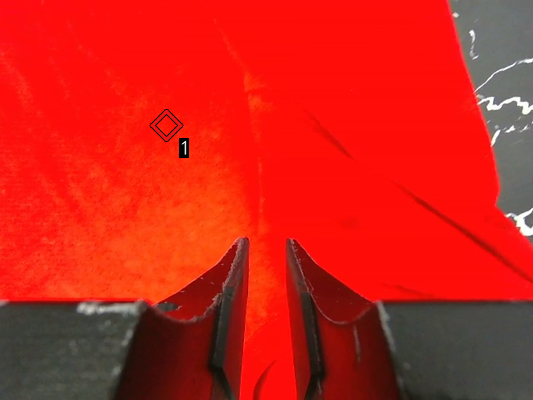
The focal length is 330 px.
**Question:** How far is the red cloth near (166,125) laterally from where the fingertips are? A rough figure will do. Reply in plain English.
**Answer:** In the left-right direction, the red cloth near (166,125) is displaced from the claw by 5cm to the left.

